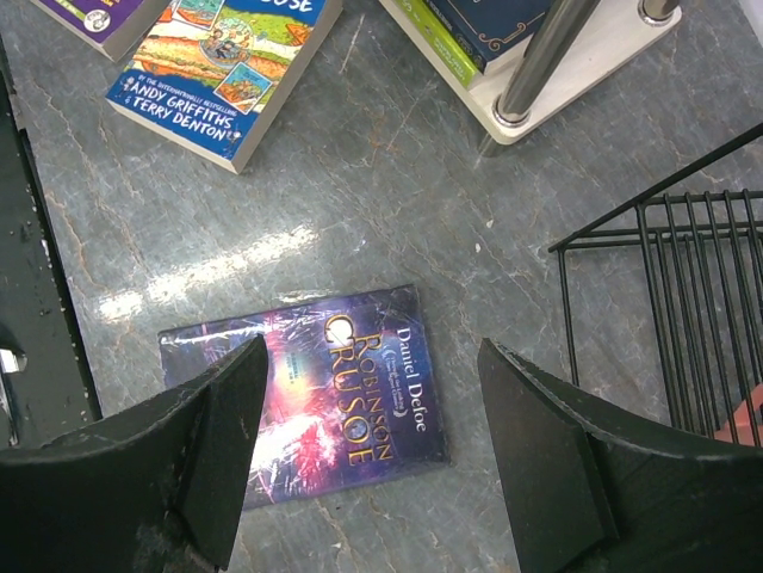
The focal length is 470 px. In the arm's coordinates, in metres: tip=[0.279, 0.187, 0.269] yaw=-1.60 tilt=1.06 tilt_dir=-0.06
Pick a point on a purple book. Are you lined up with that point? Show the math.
Purple book: at (110, 24)
Where the gripper would land if lowered vertically: (359, 367)
Gap right in the picture ≈ -0.226 m
Gap up in the picture ≈ 0.304 m
Picture right, in the arm's axes = (cos(yaw), sin(yaw)) = (cos(-1.60), sin(-1.60)) = (-0.029, -1.000)
Picture up, in the arm's axes = (-sin(yaw), cos(yaw)) = (1.000, -0.029)
Move = gap right × picture right + gap up × picture up = -0.226 × (-0.029, -1.000) + 0.304 × (1.000, -0.029) = (0.311, 0.217) m
Goal = tip + move = (0.279, 0.187) + (0.311, 0.217) = (0.590, 0.404) m
Length of the move = √(0.311² + 0.217²) = 0.379 m
Lined up (within 0.02 m)? 0.379 ≥ 0.02, so no
